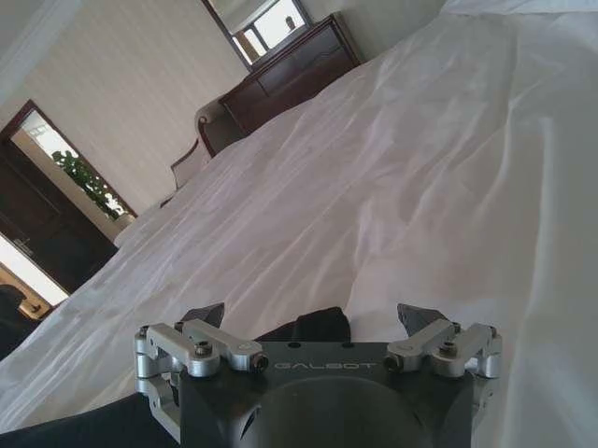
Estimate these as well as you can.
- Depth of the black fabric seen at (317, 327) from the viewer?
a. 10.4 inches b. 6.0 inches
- a
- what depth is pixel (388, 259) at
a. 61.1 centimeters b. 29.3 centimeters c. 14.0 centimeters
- b
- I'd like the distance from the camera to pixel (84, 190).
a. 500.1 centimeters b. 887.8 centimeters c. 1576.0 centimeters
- a
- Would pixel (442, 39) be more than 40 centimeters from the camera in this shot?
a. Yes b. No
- a
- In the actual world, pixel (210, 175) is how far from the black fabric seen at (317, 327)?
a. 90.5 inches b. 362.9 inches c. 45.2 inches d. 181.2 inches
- c
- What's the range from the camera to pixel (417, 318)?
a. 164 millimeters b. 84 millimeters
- a
